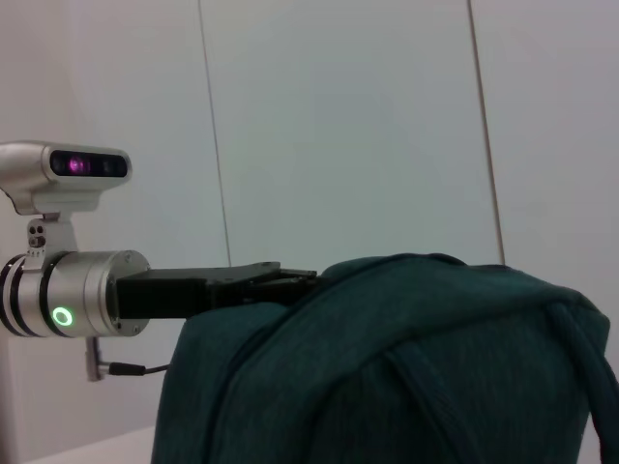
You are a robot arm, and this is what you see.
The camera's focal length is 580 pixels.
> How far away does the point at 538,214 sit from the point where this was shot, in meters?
0.502
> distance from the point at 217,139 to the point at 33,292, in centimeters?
41.2
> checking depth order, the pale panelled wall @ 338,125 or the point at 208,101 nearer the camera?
pale panelled wall @ 338,125
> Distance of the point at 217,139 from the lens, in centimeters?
73.0
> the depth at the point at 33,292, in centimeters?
35.0
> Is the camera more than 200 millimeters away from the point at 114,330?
yep
